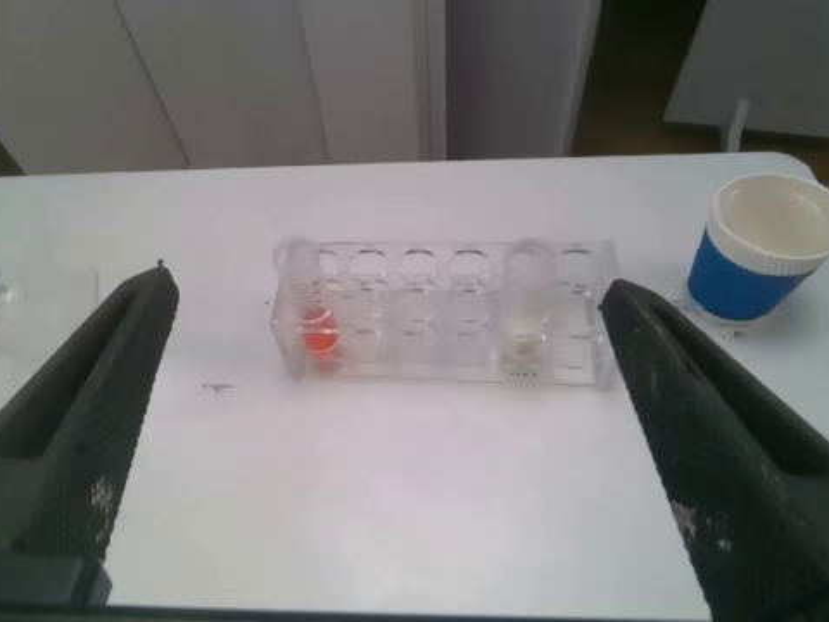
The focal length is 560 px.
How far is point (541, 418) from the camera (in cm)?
39.4
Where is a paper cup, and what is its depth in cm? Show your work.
Position in the image: (779, 227)
Edge pixels: (718, 192), (797, 284)
Apparent size = √((797 - 718)² + (284 - 192)²) = 121 px
Physical size ≈ 7.7 cm
Depth = focal length × physical size / apparent size = 560 × 7.7 / 121 = 35.6 cm
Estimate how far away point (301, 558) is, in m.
0.365
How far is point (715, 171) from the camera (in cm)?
49.8
